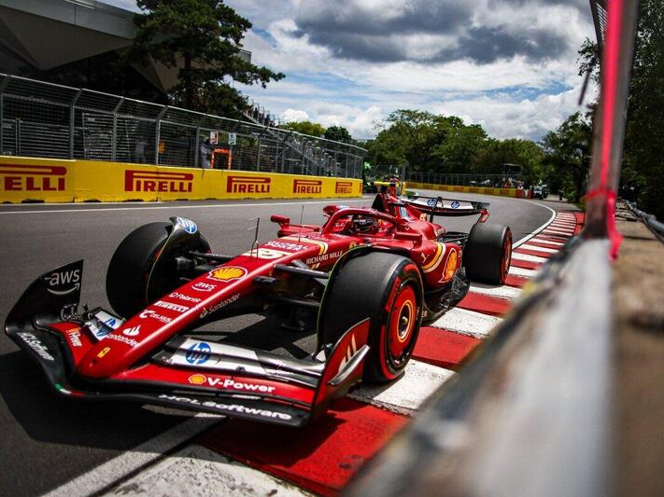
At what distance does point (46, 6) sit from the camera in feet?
87.2

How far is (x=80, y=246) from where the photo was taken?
6.48 metres

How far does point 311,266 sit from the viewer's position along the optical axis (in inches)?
152

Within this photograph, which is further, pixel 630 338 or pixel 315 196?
pixel 315 196

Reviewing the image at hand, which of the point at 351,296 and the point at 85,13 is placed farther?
the point at 85,13

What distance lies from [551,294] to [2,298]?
4582mm

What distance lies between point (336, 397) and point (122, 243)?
2192 mm

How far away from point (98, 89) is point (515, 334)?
37.9 m

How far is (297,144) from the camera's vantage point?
20391mm

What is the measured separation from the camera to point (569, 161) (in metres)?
51.9

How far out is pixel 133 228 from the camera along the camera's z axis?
26.7ft

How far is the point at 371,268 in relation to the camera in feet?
10.0

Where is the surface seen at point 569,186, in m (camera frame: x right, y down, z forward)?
(23.24, -6.13, 50.97)

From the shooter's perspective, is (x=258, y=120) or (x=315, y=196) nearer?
(x=315, y=196)

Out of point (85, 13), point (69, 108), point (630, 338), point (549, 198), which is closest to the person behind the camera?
point (630, 338)

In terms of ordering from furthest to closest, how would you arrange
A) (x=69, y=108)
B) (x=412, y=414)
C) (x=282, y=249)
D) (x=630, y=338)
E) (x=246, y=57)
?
(x=246, y=57) > (x=69, y=108) > (x=282, y=249) > (x=412, y=414) > (x=630, y=338)

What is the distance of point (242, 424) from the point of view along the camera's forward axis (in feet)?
8.41

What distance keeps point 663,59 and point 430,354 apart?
8.25 m

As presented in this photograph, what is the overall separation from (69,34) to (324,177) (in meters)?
17.6

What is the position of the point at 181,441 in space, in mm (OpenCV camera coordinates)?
(-669, 861, 2354)

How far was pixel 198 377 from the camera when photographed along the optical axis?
97.3 inches

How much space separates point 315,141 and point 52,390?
20127 mm

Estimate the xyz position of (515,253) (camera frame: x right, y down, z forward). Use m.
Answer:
(3.05, 0.08, 8.63)
